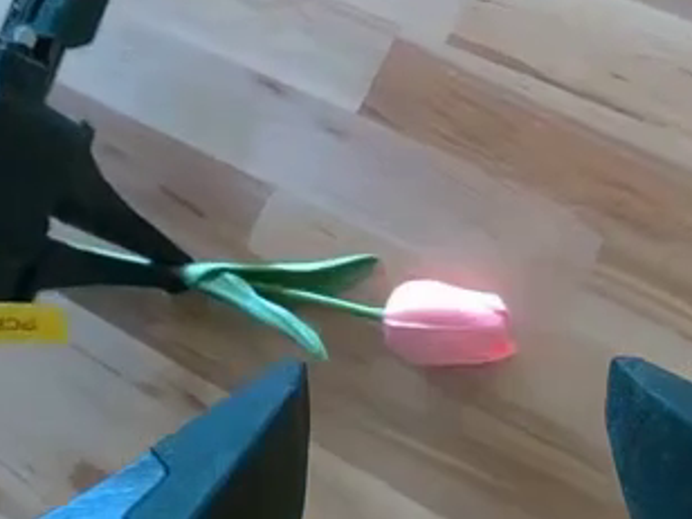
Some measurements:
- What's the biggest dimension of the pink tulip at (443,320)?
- approx. 49 mm
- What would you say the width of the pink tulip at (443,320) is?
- approx. 31 mm
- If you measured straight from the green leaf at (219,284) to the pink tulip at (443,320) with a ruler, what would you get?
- approx. 103 mm
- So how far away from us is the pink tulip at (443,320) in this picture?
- approx. 282 mm
